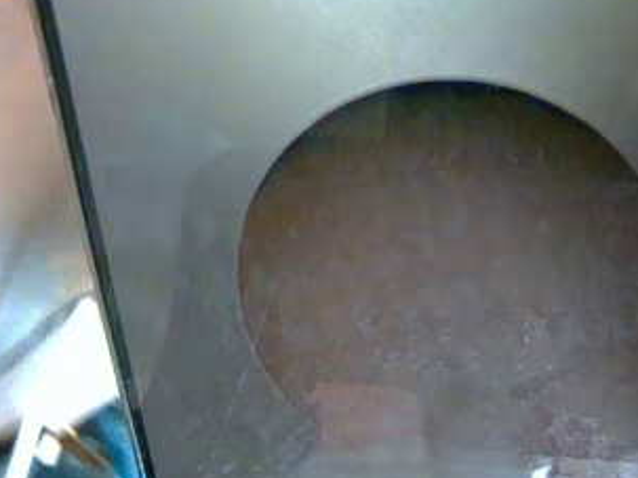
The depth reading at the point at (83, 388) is 756 millimeters.
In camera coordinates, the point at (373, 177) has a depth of 72 millimeters.
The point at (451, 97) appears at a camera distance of 67 millimeters.
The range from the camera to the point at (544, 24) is 63 millimeters.
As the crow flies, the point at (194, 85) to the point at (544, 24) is 35 millimeters.
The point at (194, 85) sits 73 millimeters from the camera.
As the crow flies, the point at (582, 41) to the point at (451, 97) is 14 millimeters.
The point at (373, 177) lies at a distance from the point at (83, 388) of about 744 millimeters.
